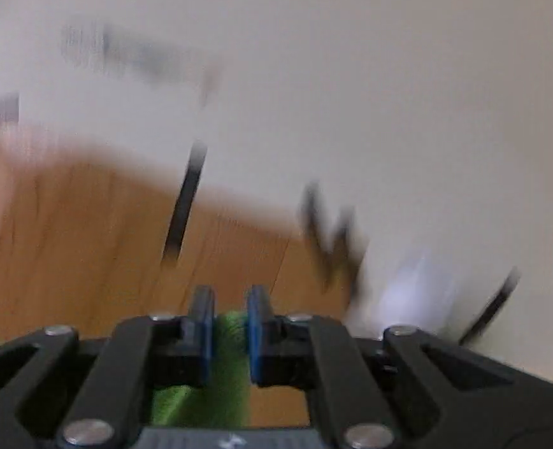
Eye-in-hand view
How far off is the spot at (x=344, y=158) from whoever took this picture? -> Roughly 65.2 centimeters
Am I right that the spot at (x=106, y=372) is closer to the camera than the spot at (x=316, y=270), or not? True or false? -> True
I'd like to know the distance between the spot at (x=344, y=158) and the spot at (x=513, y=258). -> Roughly 29.6 centimeters
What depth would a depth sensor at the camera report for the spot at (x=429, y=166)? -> Roughly 66.0 centimeters
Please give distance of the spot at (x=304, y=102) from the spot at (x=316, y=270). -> Roughly 24.2 centimeters
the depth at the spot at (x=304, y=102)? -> Roughly 66.3 centimeters
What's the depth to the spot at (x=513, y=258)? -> Roughly 63.1 centimeters
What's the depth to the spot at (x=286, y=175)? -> Roughly 63.9 centimeters
